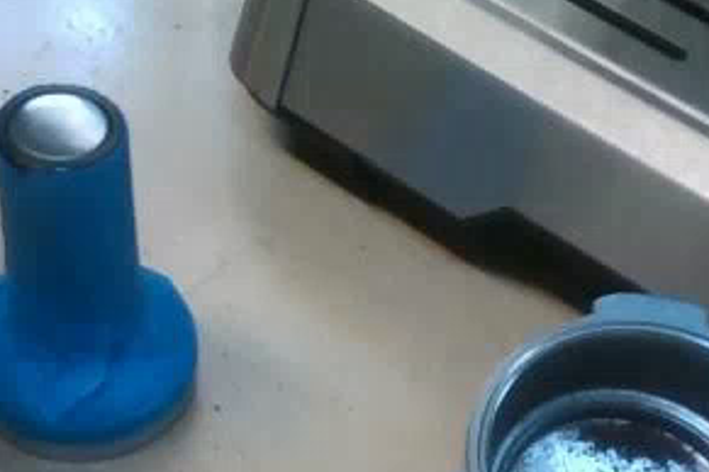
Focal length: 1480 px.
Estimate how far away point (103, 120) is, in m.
0.273
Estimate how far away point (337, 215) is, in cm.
36.1
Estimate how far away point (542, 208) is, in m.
0.322
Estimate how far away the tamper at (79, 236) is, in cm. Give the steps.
True span ≈ 7.3 cm
Endpoints: (79, 88), (79, 451)
Span in the image = 451 - 88 = 363 px
Distance from the camera = focal length · true span / span in the image = 1480 · 7.3 / 363 = 29.8 cm
